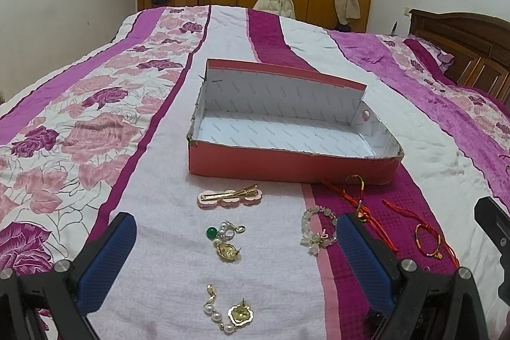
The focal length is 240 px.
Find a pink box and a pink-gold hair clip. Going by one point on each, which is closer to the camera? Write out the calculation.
Pink box: at (262, 122), depth: about 36.6 cm
Pink-gold hair clip: at (249, 195), depth: about 23.8 cm
Depths: 23.8 < 36.6
Closer to the camera: pink-gold hair clip
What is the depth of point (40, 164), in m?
0.239
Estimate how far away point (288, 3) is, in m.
2.137
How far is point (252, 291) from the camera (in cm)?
15.8
